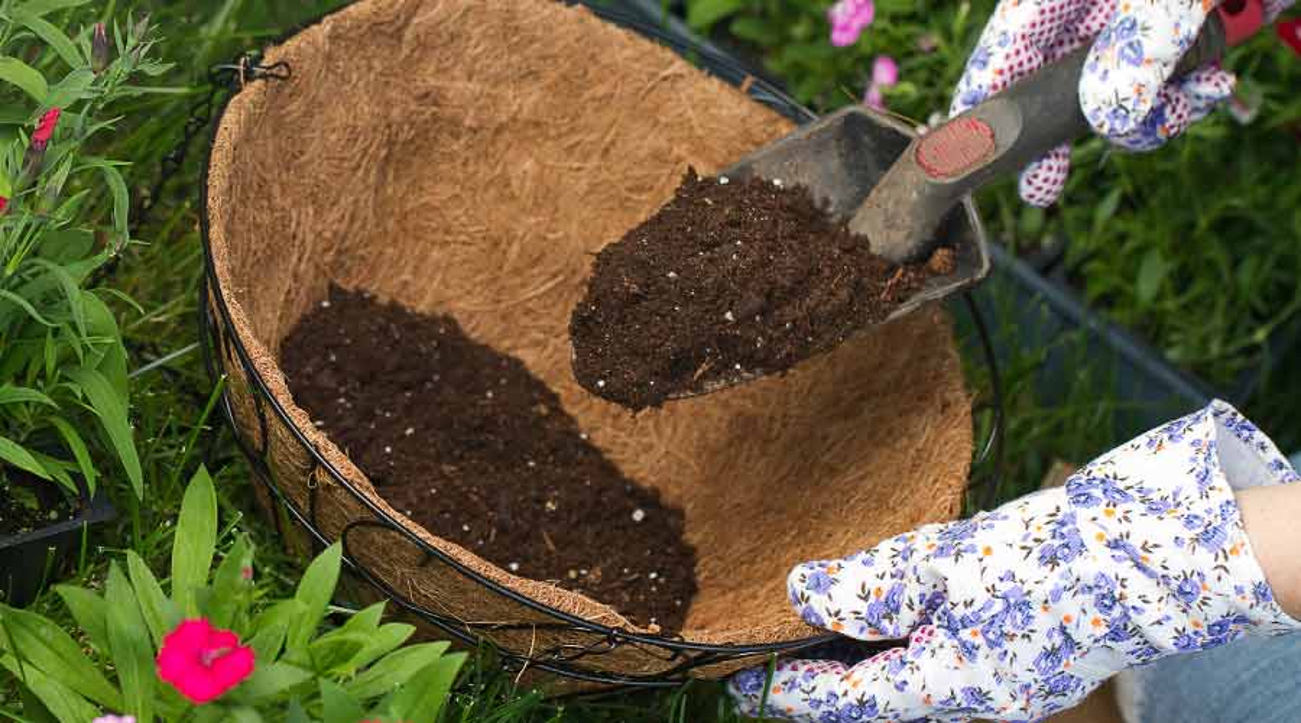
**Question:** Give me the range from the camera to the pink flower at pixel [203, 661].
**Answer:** Along the camera's viewing axis, the pink flower at pixel [203, 661] is 0.779 meters out.

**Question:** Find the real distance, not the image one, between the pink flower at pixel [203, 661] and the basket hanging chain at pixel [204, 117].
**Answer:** Straight-line distance, the pink flower at pixel [203, 661] to the basket hanging chain at pixel [204, 117]: 0.400 meters.

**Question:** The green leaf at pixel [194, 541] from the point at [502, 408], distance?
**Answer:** The green leaf at pixel [194, 541] and the point at [502, 408] sit about 0.311 meters from each other.

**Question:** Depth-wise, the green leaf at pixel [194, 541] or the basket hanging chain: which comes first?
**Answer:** Between the green leaf at pixel [194, 541] and the basket hanging chain, the one that comes first in depth is the green leaf.

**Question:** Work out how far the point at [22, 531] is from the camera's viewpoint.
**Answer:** In camera coordinates, the point at [22, 531] has a depth of 0.959 meters.

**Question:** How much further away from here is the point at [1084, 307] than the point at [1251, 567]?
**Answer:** The range offset of the point at [1084, 307] beyond the point at [1251, 567] is 0.430 meters.

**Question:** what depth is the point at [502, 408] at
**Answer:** The point at [502, 408] appears at a camera distance of 1.170 meters.

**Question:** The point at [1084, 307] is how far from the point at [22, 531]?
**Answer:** The distance of the point at [22, 531] from the point at [1084, 307] is about 0.652 meters.

